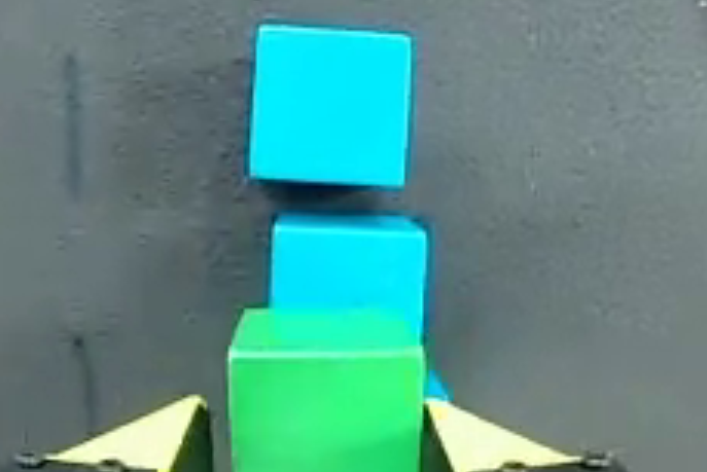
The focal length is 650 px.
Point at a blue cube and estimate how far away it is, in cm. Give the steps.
Pixel: (331, 87)
Endpoints: (254, 101), (408, 111)
Apparent size = sqrt((408 - 254)**2 + (111 - 101)**2) = 154 px
True size ~ 3.0 cm
Depth = focal length * true size / apparent size = 650 * 3.0 / 154 = 12.7 cm
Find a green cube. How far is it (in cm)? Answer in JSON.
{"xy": [325, 387], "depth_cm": 9.4}
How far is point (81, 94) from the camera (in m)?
0.153
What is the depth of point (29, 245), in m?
0.152
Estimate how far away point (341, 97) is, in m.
0.125
